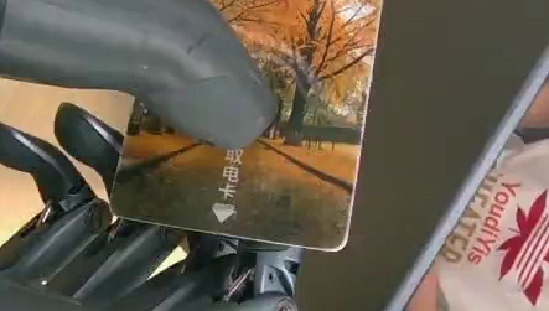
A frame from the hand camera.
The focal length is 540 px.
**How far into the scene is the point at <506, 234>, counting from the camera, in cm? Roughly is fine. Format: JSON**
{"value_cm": 76}

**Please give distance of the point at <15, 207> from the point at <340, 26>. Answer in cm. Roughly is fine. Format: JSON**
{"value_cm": 25}

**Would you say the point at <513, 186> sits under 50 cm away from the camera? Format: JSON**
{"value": false}

